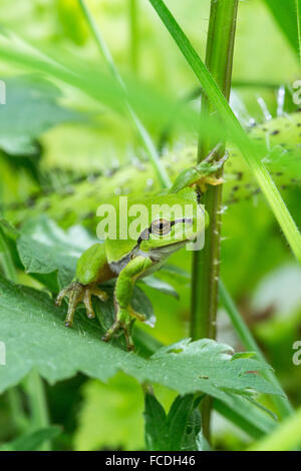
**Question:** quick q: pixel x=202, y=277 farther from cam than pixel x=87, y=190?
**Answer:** no

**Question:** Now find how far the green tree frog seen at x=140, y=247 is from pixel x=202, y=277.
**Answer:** 1.3 centimetres

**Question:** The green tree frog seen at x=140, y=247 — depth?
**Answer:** 14.4 centimetres

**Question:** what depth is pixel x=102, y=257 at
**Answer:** 14.6 centimetres

